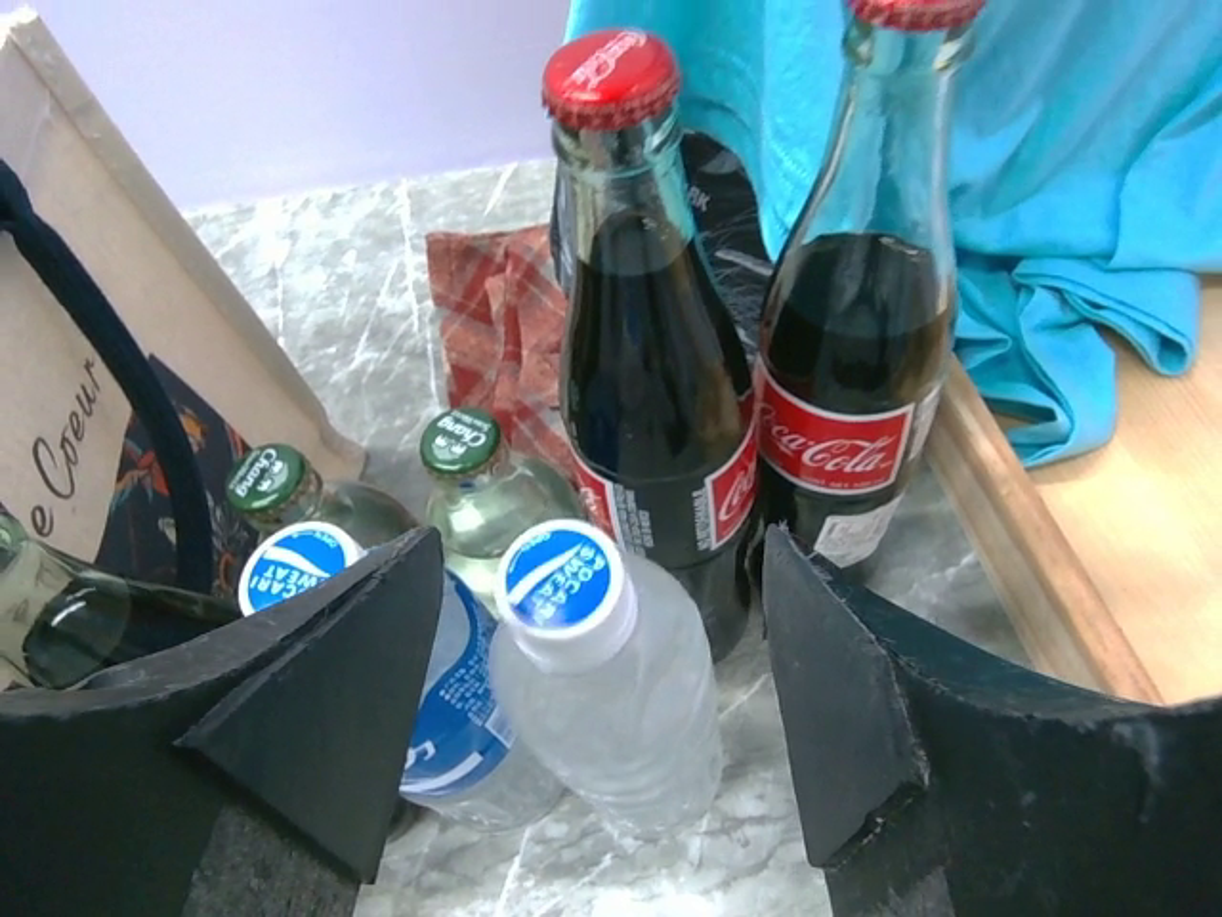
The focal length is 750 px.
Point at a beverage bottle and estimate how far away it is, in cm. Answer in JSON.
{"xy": [604, 686], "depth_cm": 18.9}
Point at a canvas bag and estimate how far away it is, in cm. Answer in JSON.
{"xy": [100, 381], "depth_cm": 25.8}
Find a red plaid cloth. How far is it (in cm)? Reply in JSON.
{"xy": [499, 297], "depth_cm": 48.7}
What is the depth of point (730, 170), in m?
0.298
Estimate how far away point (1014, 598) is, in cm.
34.7
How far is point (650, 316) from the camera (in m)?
0.188
